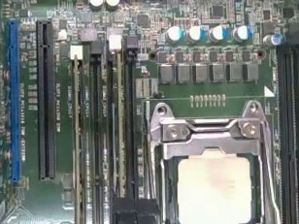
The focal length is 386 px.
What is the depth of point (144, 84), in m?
0.227
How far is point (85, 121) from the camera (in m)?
0.224
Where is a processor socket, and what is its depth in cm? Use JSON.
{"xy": [216, 191], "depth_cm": 22.1}
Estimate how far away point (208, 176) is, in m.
0.221
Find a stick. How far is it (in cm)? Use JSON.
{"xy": [117, 131], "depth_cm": 22.4}
